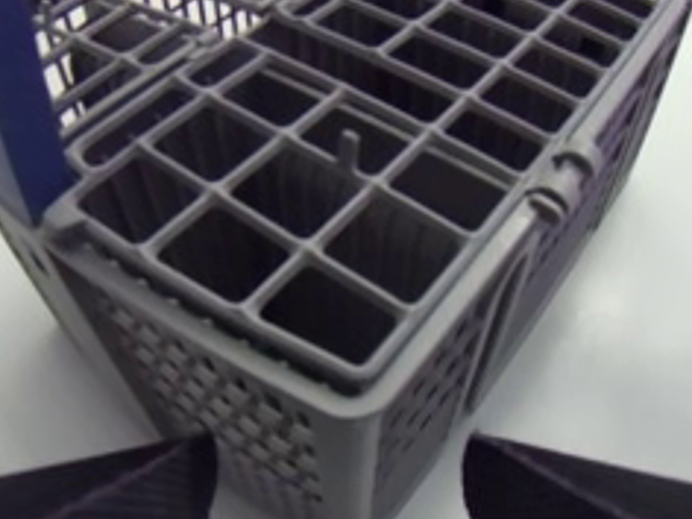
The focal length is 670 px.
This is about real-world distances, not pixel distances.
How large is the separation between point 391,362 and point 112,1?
0.390 ft

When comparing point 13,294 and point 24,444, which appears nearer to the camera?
point 24,444

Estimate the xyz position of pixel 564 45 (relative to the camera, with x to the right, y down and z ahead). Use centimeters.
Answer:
(5.2, -5.1, 14.6)

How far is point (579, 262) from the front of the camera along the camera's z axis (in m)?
0.249

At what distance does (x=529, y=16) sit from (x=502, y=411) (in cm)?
12.6

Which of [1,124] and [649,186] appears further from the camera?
[649,186]

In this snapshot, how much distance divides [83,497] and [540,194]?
0.285 feet

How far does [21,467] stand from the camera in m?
0.198

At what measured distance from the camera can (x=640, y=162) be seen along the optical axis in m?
0.284

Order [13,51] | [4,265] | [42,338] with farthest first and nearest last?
[4,265] → [42,338] → [13,51]

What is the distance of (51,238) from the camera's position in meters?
0.106

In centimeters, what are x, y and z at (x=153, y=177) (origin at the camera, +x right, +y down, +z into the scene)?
(-3.5, -1.5, 11.8)

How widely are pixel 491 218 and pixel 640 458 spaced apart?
0.139 metres

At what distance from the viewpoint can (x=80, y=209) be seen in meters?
0.107

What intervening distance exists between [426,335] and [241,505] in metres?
0.124

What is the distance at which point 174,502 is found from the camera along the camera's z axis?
0.086m

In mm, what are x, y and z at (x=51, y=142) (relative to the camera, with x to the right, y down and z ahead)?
(-48, -20, 101)

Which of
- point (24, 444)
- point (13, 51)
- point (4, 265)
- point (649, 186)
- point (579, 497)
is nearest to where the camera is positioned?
point (579, 497)

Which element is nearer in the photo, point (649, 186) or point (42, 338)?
point (42, 338)

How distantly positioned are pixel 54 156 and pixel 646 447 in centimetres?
19.7

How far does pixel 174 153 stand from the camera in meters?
0.120

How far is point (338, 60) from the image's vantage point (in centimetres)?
13.7

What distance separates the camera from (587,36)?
0.467ft
